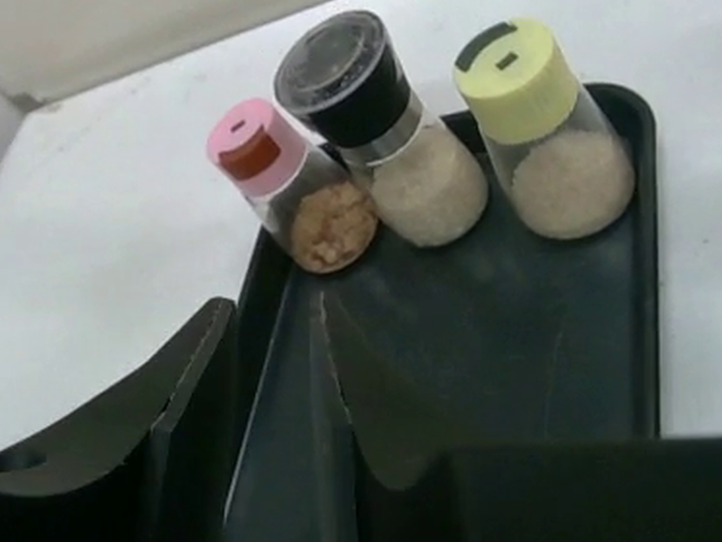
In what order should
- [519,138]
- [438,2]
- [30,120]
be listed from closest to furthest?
[519,138]
[438,2]
[30,120]

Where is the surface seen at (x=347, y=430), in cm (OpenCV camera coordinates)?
(-0.2, 1.7, 8.3)

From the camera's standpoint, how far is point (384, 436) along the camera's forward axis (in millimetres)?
82

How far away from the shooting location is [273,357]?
0.46 m

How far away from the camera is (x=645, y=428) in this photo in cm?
31.8

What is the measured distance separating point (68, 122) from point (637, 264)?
63.2 cm

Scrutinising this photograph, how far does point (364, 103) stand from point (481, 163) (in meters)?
0.13

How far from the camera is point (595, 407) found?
1.147 feet

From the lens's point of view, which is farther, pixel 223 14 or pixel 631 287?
pixel 223 14

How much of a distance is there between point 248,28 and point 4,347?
0.37 meters

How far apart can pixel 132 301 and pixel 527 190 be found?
322 millimetres

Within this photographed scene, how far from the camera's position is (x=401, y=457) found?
0.243 feet

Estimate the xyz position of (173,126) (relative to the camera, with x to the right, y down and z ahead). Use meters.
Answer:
(-0.169, -0.130, 0.669)

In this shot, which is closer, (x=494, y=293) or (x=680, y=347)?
(x=680, y=347)

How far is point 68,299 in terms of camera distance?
24.02 inches

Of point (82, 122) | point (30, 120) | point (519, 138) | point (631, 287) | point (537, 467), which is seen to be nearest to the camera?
point (537, 467)

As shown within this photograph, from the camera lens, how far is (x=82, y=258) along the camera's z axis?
632mm

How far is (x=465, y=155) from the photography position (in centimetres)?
41.0

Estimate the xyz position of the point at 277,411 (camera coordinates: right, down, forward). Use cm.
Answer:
(-4.8, 7.9, 43.9)

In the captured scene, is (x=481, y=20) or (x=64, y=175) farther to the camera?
(x=64, y=175)

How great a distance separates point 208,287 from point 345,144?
199 millimetres

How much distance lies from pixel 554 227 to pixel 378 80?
119 millimetres

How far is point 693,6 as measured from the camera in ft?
1.44
